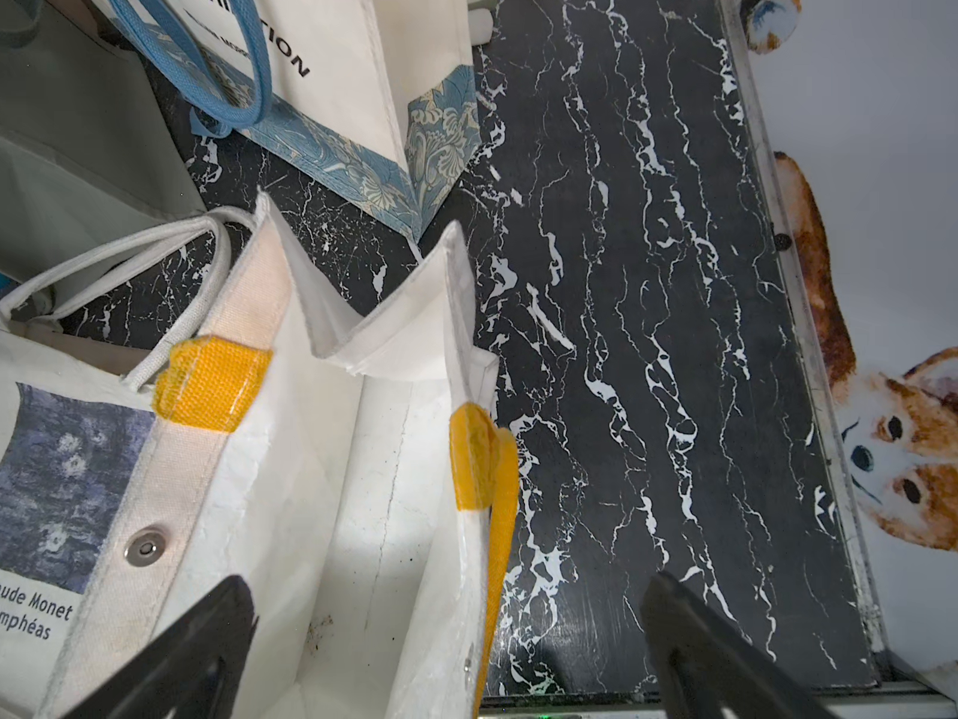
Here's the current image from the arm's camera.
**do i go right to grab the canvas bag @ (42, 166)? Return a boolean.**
false

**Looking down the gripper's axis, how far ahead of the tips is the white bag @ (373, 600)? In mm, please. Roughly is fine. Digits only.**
156

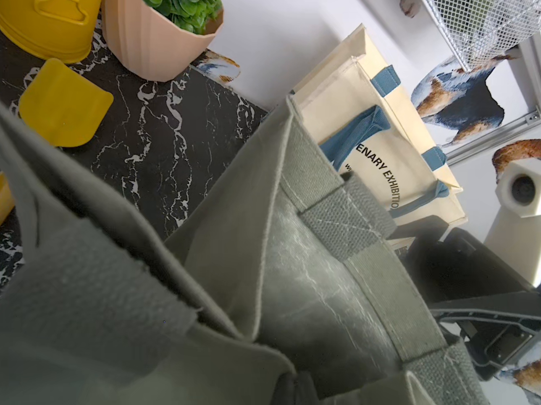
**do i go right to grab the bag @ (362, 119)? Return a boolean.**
true

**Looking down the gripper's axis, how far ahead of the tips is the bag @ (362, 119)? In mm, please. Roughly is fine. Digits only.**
356

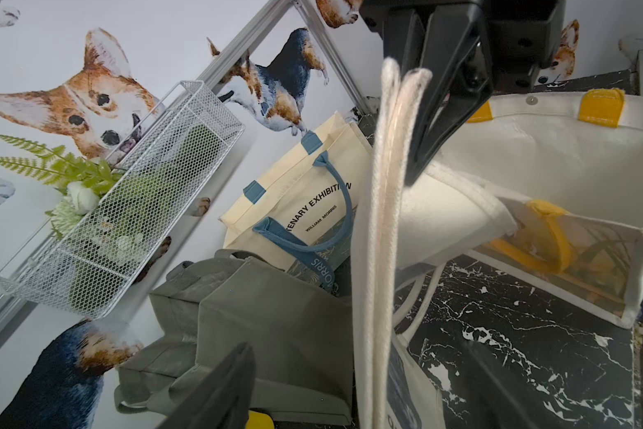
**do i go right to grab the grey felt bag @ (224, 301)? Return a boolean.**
false

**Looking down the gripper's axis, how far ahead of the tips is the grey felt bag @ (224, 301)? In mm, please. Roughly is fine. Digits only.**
213

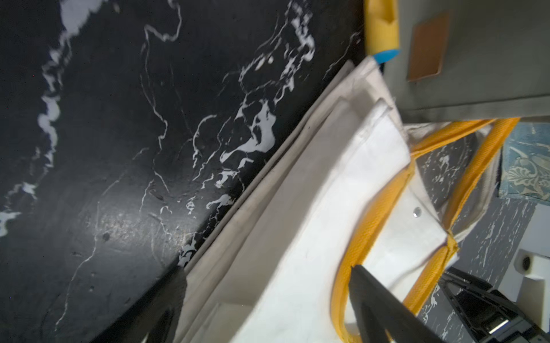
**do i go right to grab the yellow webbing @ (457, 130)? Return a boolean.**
true

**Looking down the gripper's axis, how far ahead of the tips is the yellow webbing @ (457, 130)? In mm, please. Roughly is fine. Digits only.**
130

